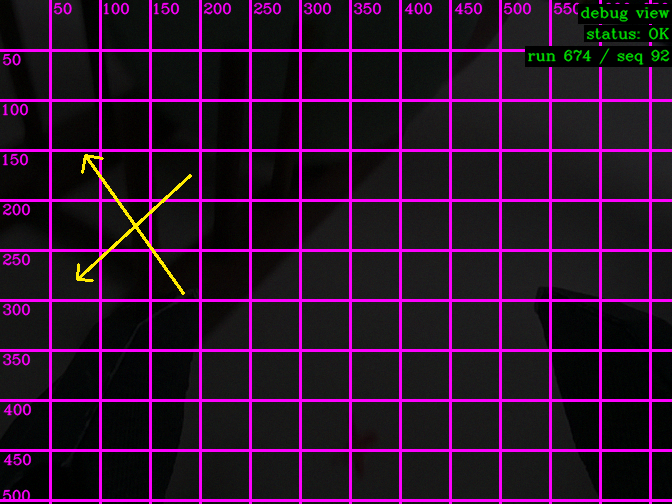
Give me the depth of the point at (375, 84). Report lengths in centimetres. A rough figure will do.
18 cm

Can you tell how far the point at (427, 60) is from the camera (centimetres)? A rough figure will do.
18 cm

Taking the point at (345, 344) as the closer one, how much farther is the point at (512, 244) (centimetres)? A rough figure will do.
6 cm

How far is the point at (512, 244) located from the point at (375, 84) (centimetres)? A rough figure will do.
12 cm

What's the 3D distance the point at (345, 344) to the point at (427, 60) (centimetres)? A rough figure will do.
11 cm

